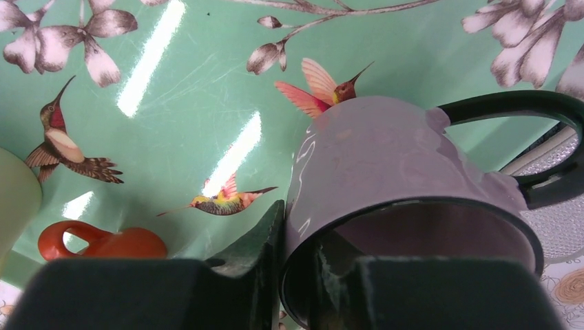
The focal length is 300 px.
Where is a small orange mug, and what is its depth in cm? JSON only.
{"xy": [134, 243], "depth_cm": 18.9}
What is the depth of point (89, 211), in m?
0.20
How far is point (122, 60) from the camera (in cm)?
16.0
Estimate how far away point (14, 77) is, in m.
0.17
